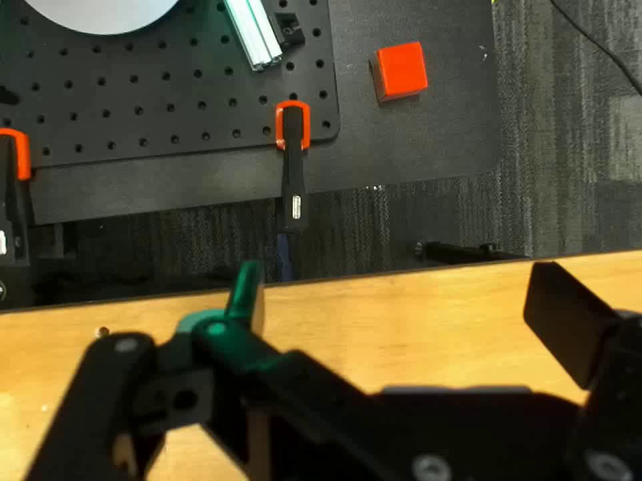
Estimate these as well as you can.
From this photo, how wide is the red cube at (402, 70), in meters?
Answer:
~0.044 m.
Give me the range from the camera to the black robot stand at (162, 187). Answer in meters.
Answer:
~0.418 m.
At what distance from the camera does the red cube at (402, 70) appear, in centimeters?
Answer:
~41.3 cm.
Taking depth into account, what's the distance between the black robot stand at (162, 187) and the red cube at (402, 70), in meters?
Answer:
~0.226 m.
